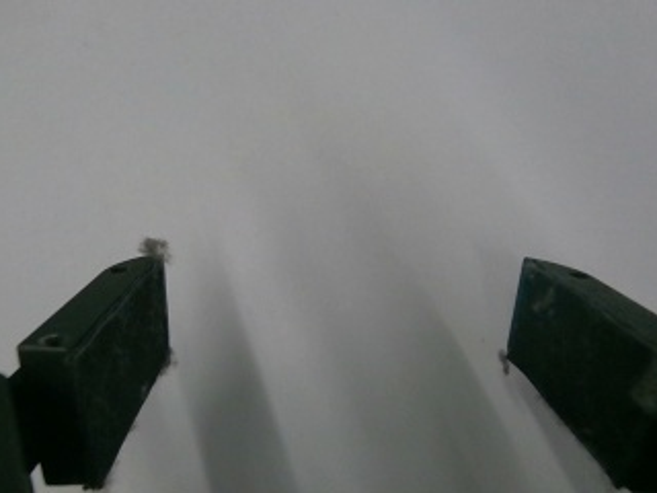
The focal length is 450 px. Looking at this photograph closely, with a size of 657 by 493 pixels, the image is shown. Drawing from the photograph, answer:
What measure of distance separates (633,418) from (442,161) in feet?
0.292

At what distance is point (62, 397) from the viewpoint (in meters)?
0.061

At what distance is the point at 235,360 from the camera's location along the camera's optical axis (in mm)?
116

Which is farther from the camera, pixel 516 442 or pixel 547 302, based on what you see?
pixel 516 442

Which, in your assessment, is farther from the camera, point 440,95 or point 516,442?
point 440,95

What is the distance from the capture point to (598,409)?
0.077 metres

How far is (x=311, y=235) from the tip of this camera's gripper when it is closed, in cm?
2.1

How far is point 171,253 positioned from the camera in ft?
0.424

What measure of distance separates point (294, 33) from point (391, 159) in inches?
2.61

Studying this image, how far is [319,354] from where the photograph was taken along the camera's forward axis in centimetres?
11.6

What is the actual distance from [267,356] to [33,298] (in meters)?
0.071

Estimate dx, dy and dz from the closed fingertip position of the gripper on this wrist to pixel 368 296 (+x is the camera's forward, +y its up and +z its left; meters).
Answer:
(0.010, -0.007, -0.010)

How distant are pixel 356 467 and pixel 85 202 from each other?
0.366ft

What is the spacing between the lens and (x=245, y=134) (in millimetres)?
146

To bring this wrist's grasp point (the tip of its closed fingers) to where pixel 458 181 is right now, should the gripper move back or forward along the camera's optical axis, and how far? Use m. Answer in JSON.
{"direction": "forward", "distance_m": 0.026}

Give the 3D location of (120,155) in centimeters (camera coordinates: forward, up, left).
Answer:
(14.4, 3.1, 7.0)

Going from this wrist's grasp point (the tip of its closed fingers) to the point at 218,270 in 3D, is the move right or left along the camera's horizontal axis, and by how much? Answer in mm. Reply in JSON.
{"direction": "left", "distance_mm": 32}

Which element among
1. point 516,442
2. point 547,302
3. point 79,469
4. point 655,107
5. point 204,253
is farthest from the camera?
point 655,107

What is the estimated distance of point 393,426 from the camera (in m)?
0.109

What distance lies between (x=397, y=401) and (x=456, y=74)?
0.365ft

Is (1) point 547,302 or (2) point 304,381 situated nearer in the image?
(1) point 547,302

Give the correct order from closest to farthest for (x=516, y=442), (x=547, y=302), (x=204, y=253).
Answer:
(x=547, y=302) → (x=516, y=442) → (x=204, y=253)

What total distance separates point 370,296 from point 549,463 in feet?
0.184

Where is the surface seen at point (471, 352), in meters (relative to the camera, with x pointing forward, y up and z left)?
(0.116, -0.027, -0.036)

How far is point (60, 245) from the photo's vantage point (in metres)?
0.130

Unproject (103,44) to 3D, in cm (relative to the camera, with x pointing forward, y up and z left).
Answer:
(16.7, 7.9, 8.8)

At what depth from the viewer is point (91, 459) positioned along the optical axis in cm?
6.5
